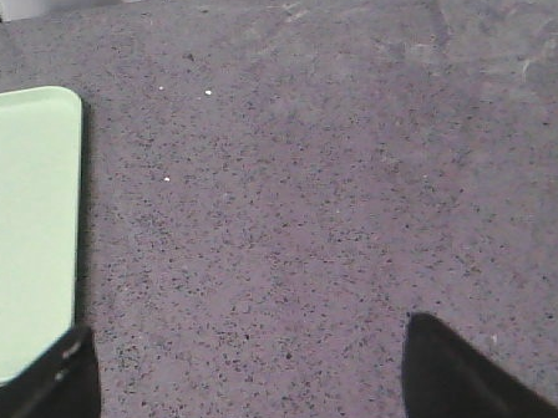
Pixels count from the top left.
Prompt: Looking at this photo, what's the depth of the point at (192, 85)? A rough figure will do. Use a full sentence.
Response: The point at (192, 85) appears at a camera distance of 514 mm.

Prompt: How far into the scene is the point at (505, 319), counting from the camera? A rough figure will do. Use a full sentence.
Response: From the look of it, the point at (505, 319) is 356 mm from the camera.

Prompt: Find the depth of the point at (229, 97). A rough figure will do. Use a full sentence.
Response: The estimated depth of the point at (229, 97) from the camera is 500 mm.

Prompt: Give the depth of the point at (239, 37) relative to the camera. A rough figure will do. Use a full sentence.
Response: From the viewpoint of this photo, the point at (239, 37) is 556 mm away.

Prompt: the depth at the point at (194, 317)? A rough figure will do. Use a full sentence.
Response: The z-distance from the camera to the point at (194, 317) is 366 mm.

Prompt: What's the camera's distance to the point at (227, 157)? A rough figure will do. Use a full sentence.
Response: From where the picture was taken, the point at (227, 157) is about 454 mm away.

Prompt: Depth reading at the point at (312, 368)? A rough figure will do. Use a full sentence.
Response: Relative to the camera, the point at (312, 368) sits at a depth of 342 mm.

